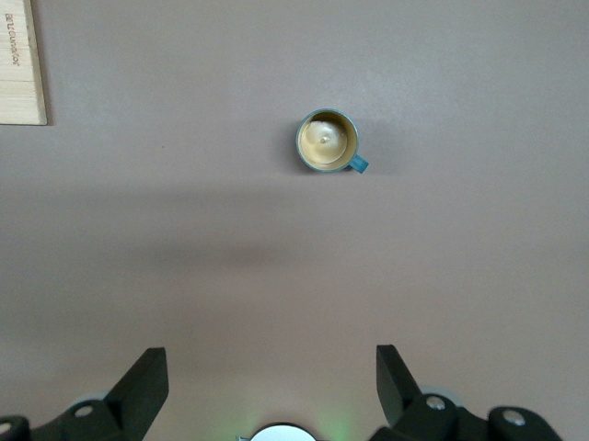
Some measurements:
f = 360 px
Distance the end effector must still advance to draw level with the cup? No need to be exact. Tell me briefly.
About 41 cm.
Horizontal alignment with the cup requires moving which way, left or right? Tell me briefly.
From what I can see, right.
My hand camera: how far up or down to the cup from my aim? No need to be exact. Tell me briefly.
Estimate: 14 cm up.
